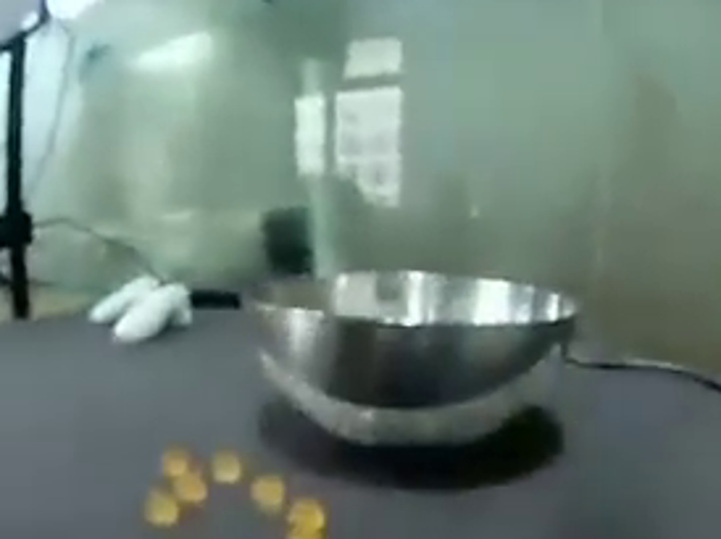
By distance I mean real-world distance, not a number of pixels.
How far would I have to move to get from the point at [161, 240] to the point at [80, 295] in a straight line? Estimated: 387 millimeters.
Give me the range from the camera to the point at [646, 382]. That's 464 millimeters.
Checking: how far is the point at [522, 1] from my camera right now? 617 millimeters, roughly.
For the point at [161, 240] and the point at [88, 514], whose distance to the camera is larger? It would be the point at [161, 240].
